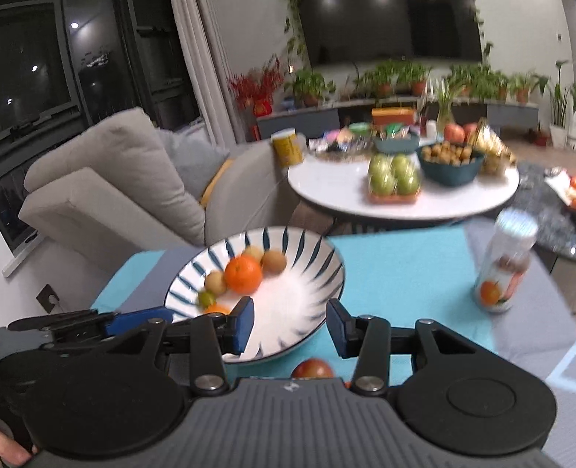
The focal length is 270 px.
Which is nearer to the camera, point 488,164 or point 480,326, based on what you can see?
point 480,326

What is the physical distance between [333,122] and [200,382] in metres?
2.328

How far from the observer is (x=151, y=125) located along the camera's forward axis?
491 millimetres

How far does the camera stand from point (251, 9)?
5.927 feet

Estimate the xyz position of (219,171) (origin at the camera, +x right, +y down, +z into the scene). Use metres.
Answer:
(-0.200, -0.185, 0.771)

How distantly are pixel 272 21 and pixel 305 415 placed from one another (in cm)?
263.2

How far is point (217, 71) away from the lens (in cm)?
201.3

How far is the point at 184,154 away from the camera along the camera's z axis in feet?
2.337

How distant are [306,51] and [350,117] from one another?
717mm

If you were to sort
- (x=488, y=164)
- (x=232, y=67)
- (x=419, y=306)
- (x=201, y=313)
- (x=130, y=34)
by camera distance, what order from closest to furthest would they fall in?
(x=419, y=306), (x=201, y=313), (x=488, y=164), (x=130, y=34), (x=232, y=67)

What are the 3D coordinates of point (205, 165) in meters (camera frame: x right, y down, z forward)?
(-0.229, -0.189, 0.720)

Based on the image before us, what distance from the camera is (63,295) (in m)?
0.821

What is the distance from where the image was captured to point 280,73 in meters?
2.098

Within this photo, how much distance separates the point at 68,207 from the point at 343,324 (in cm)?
50.1

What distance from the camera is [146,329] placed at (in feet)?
0.260

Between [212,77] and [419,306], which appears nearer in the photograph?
[419,306]

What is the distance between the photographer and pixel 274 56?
203.0 centimetres

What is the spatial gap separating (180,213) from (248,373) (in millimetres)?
483

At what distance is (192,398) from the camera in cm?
5.1

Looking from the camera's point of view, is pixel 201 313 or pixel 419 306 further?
pixel 201 313

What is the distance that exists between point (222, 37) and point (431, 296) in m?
2.653

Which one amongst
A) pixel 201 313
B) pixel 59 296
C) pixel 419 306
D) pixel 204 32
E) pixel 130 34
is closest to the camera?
pixel 419 306

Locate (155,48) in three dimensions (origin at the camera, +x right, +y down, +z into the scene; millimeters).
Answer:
(-1034, -1454, 1580)
